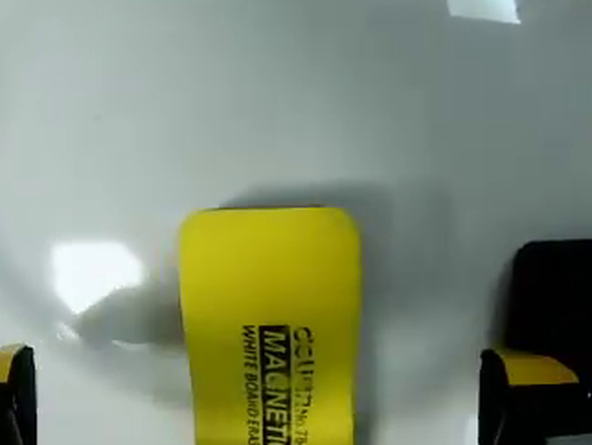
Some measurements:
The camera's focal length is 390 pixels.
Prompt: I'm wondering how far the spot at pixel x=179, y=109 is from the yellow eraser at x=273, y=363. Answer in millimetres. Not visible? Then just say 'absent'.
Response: 89 millimetres

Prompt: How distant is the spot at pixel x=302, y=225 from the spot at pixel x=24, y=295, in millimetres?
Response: 114 millimetres

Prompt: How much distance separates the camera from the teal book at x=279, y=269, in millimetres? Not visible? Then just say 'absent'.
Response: absent

